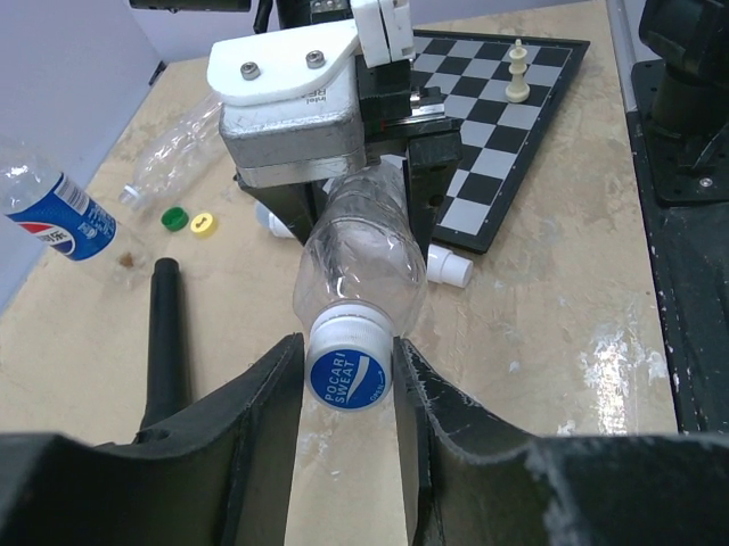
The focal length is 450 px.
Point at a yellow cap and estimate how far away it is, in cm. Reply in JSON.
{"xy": [203, 224], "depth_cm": 51.5}
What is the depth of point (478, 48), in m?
0.55
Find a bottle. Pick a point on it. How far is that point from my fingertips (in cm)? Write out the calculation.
Where the fingertips would meet: at (347, 349), depth ≈ 14.8 cm
Bottle: at (360, 281), depth ≈ 17.1 cm
Forward = object depth − fingertip depth = 17.1 − 14.8 = 2.3 cm
Right of the fingertips ≈ 0.4 cm
Down from the fingertips ≈ -2.2 cm
Straight-line distance = √(forward² + right² + down²) = √(2.3² + 0.4² + (-2.2)²) = 3.2 cm
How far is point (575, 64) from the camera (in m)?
0.49
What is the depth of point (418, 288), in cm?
18.9
